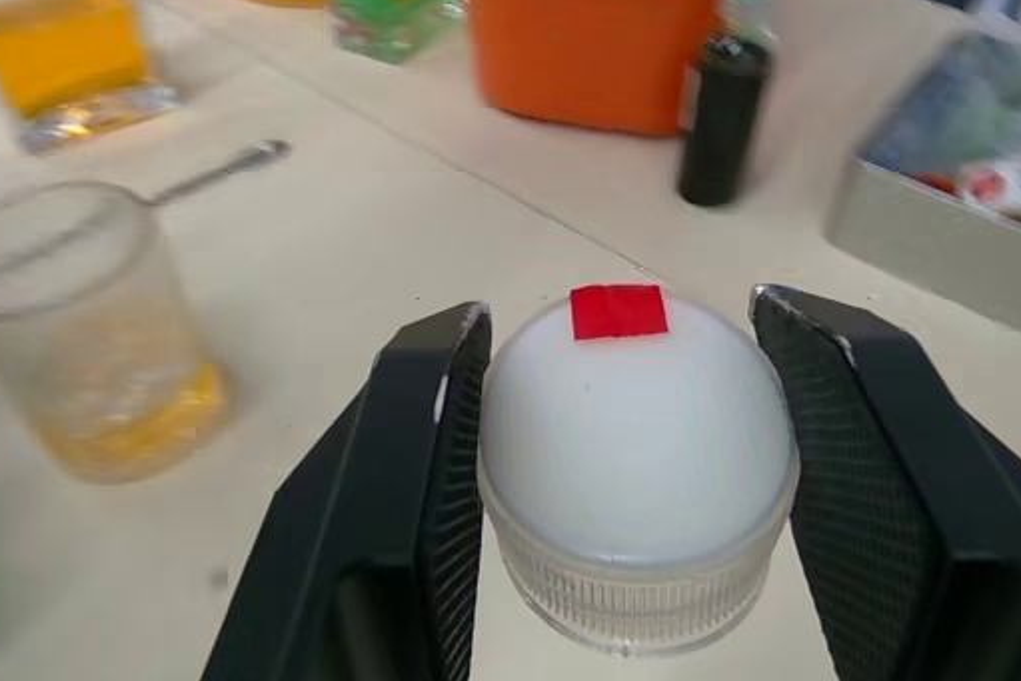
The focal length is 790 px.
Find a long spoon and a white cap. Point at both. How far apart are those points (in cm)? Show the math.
Long spoon: pixel (204, 180), depth: about 43.5 cm
White cap: pixel (634, 454), depth: about 8.2 cm
Difference across the image: about 20.9 cm
Depth difference = 43.5 - 8.2 = 35.3 cm
Total distance = sqrt(difference across the image^2 + depth difference^2) = sqrt(20.9^2 + 35.3^2) = 41.0 cm
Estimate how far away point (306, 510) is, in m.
0.063
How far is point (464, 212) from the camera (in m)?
0.420
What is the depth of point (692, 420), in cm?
8.4
